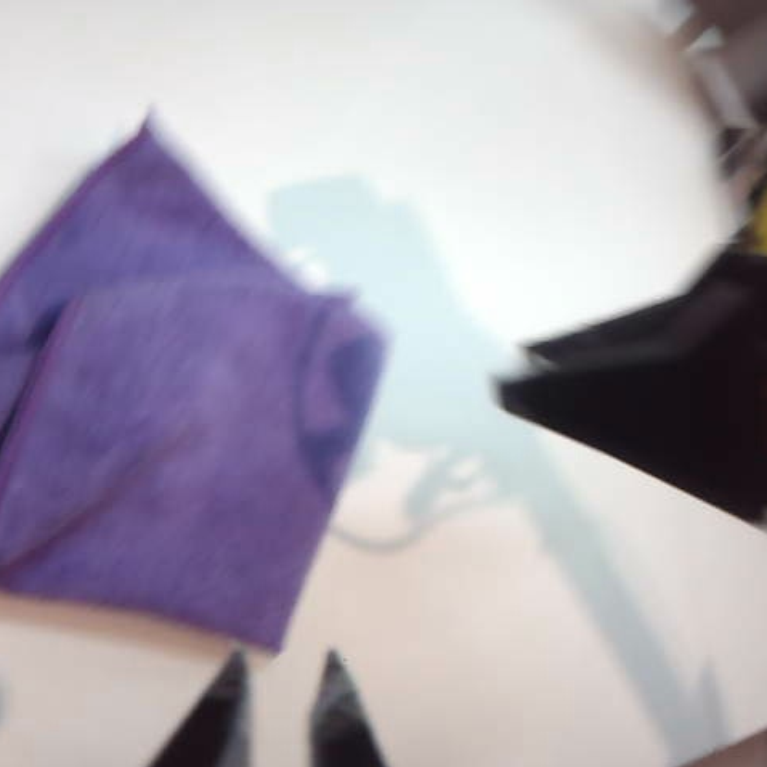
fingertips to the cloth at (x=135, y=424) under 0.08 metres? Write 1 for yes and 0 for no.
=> 0
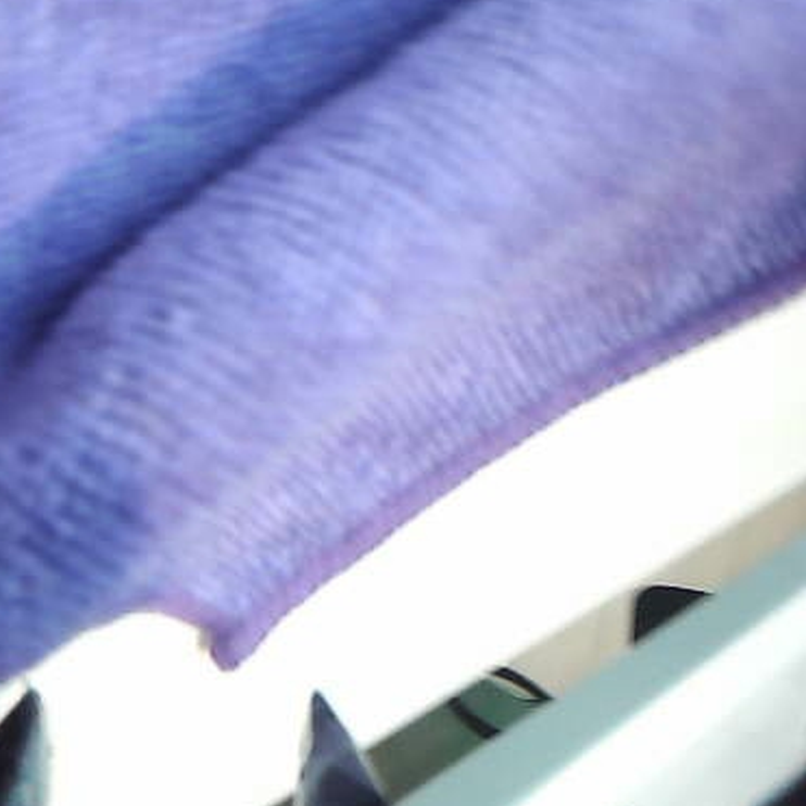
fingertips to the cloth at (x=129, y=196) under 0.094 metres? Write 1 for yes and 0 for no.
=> 1
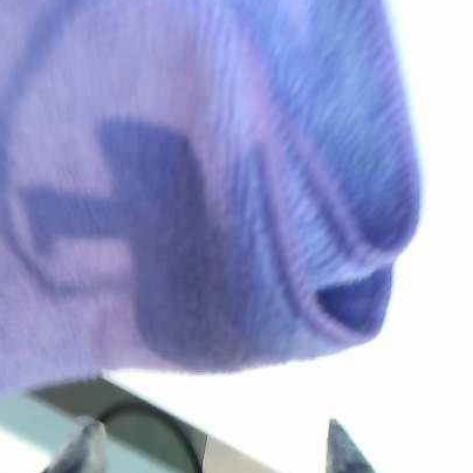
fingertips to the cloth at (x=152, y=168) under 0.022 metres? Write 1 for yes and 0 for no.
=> 0
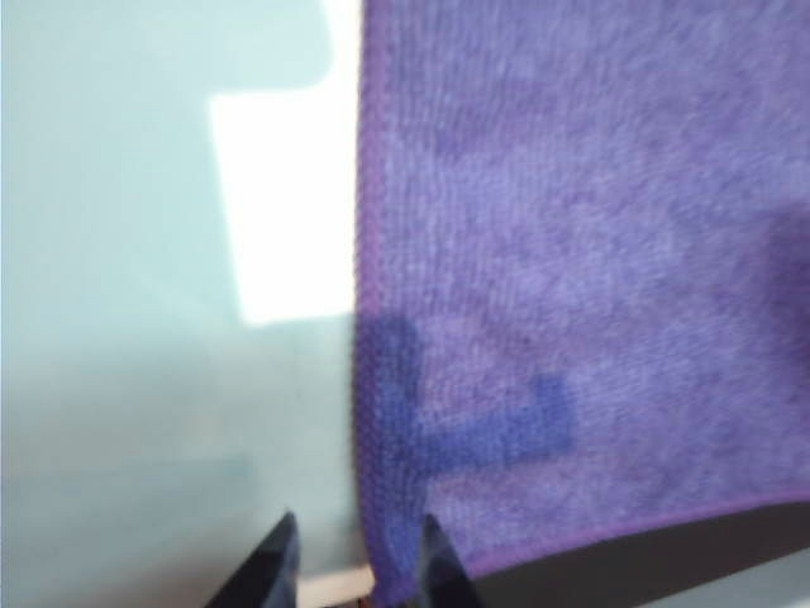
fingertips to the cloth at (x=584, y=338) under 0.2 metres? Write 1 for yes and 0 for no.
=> 1
